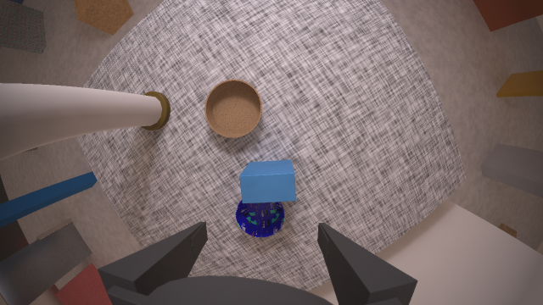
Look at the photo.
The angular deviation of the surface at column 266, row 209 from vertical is 90 degrees.
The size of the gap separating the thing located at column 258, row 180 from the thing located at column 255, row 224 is 5 millimeters.
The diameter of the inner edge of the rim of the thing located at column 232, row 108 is 108 millimeters.
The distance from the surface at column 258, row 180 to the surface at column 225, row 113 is 177 millimeters.
